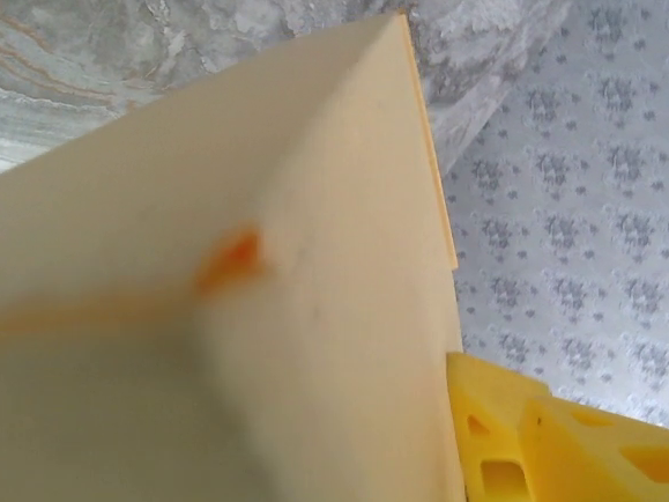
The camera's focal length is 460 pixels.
Find which of the surface at (481, 175) and the surface at (639, 130) lies farther from the camera.
Answer: The surface at (481, 175).
At what distance from the camera does the surface at (197, 74) appear, in centimeters? No need to be exact.
Answer: Approximately 18 centimetres.
Can you tell how far the surface at (556, 287) is from the camera, in centimeters? No need to be exact.
Answer: Approximately 63 centimetres.
What's the range from the camera to the surface at (593, 31), in centimeters? No need to be exact.
Answer: Approximately 56 centimetres.
Measure how far the surface at (556, 287) and the surface at (593, 31) are from each other. Measure in centimeters. No need to be exact.
Answer: Approximately 34 centimetres.
Tell me how far into the scene the surface at (597, 215) sits, measured from the camera. Measure in centimeters. No need to be exact.
Answer: Approximately 59 centimetres.
Does the surface at (468, 314) lie beyond 200 centimetres of the camera? Reply YES or NO.
Answer: NO.
What's the distance between the surface at (197, 74) and the surface at (639, 130), in centimeters? No need to be exact.
Answer: Approximately 58 centimetres.
